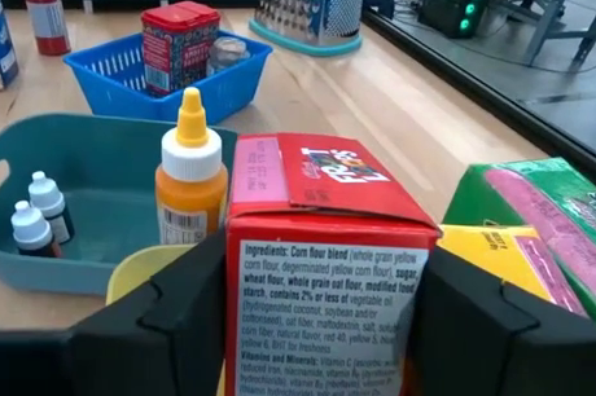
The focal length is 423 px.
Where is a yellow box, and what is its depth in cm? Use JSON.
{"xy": [505, 261], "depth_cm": 10.8}
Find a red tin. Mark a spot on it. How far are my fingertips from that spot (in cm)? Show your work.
Where the fingertips would meet: at (317, 247), depth ~ 10.9 cm
Red tin: at (178, 46), depth ~ 36.6 cm
Ahead = object depth - fingertip depth = 36.6 - 10.9 = 25.7 cm
Right of the fingertips ~ -9.6 cm
Down from the fingertips ~ -13.2 cm
Straight-line distance = sqrt(ahead**2 + right**2 + down**2) = sqrt(25.7**2 + (-9.6)**2 + (-13.2)**2) = 30.4 cm
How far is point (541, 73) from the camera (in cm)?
295.7
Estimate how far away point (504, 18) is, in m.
3.658
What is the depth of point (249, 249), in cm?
8.2
